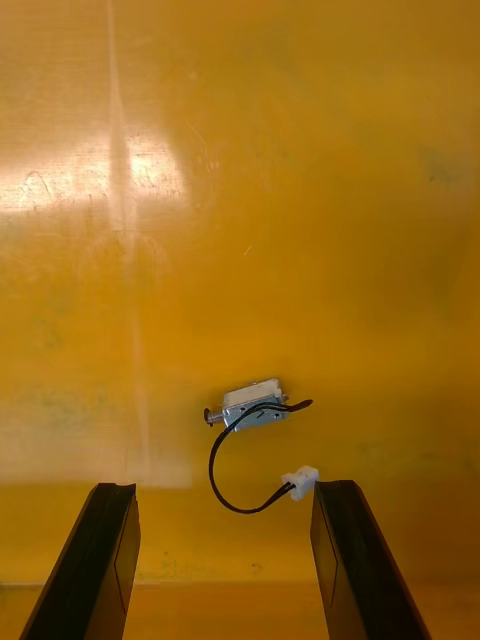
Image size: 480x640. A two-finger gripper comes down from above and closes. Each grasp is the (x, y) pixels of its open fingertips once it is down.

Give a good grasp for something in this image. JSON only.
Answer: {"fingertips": [[229, 362], [266, 447]]}

